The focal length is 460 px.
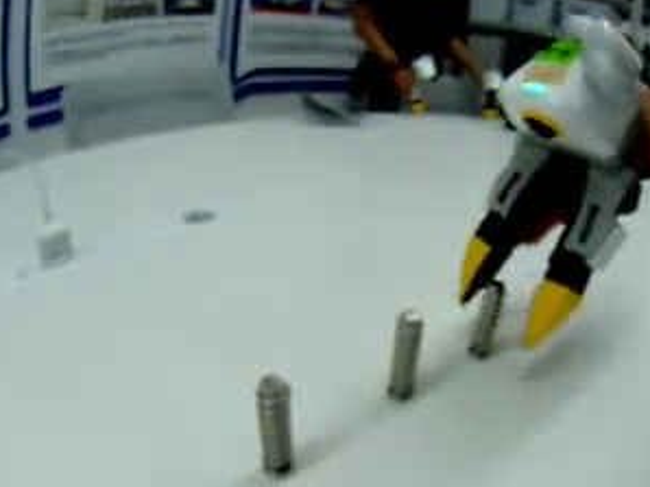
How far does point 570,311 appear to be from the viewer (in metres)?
0.253

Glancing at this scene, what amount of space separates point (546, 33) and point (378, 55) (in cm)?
141.0

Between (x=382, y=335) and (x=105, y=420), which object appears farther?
(x=382, y=335)

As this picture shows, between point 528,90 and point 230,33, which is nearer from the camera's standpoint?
point 528,90

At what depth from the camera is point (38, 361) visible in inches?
11.08

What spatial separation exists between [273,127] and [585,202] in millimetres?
908

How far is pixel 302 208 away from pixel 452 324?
27.1cm

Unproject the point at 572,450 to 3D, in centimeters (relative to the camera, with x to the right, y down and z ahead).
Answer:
(14.3, 11.7, 22.1)

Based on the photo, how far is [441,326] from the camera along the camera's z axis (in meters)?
0.339

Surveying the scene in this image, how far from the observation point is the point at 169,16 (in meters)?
1.908

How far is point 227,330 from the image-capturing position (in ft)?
1.061

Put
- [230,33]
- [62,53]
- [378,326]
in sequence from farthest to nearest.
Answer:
[230,33] > [62,53] > [378,326]

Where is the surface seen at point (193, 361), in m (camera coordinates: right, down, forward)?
(-0.088, 0.073, 0.290)

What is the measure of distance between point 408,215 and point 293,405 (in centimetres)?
35.0

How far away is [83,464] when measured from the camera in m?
0.206

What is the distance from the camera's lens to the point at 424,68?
146.9 centimetres

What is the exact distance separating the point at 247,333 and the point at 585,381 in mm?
246

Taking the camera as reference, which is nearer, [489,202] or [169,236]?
[489,202]

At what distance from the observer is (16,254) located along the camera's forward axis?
44.1 centimetres

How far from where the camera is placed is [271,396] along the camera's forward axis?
0.188 m

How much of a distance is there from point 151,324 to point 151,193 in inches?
13.01

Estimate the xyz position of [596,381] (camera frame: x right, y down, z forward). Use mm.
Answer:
(195, 94, 281)

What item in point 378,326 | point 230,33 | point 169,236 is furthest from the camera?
point 230,33
